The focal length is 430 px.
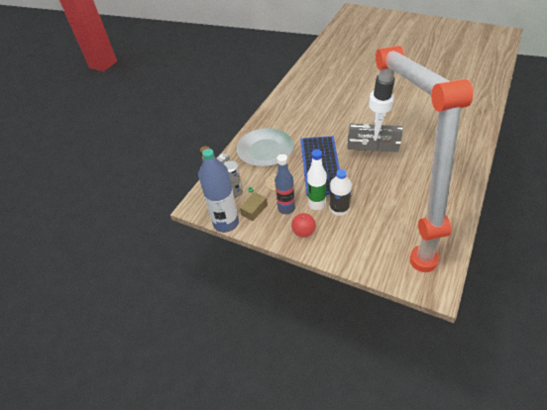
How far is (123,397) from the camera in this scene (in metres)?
1.783

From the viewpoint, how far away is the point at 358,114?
69.37 inches

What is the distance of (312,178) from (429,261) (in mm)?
427

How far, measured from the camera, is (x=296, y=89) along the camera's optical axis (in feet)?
6.273

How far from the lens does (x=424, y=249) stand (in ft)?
3.908

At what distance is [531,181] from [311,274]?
1394 millimetres

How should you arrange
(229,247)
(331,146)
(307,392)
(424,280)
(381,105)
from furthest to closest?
(229,247), (307,392), (331,146), (381,105), (424,280)

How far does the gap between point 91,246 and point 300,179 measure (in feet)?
4.478

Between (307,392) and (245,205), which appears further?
(307,392)

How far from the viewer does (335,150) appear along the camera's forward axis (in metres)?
1.607

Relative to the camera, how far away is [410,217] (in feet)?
4.544

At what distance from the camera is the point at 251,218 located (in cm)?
141.9

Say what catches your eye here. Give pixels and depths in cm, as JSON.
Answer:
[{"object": "block", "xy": [254, 206], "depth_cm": 141.6}, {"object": "bottle", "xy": [340, 193], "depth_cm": 133.3}, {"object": "plate", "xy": [264, 147], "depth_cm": 166.5}]

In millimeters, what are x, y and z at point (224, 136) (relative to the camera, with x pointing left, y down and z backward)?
(326, -458, -2851)

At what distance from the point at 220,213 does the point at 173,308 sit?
2.936 ft

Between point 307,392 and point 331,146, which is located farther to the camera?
point 307,392

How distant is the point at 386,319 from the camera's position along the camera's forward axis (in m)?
1.908

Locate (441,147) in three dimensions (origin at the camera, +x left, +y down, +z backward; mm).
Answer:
(-392, -135, -982)
